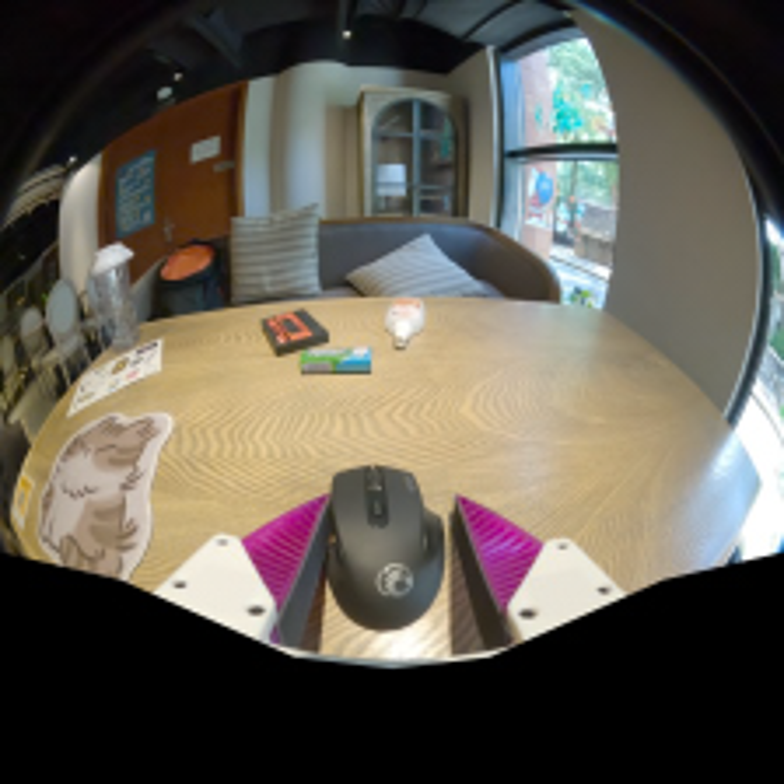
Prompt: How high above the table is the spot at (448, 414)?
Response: Relative to the table, the height of the spot at (448, 414) is 0 millimetres.

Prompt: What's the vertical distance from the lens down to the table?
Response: The camera is 191 millimetres above the table.

